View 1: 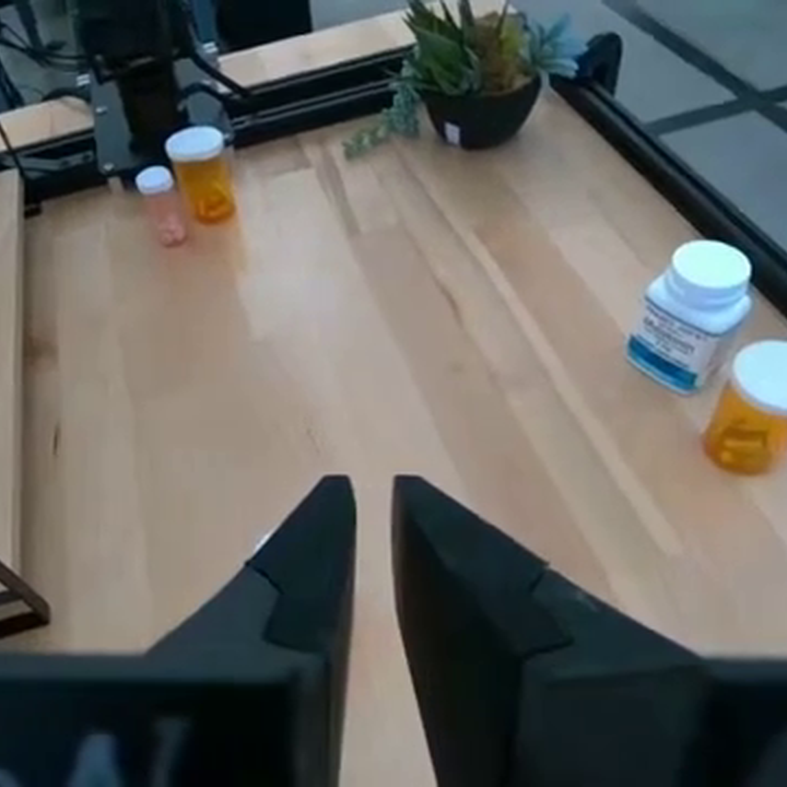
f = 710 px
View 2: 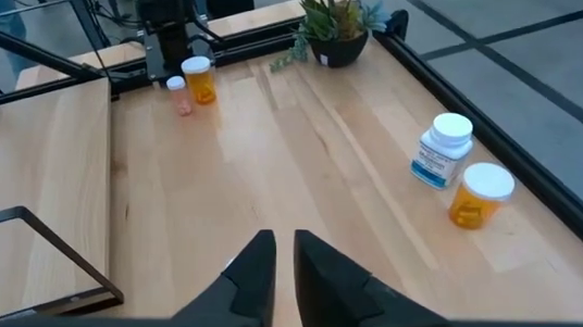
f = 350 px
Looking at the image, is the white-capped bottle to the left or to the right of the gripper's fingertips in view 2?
Right

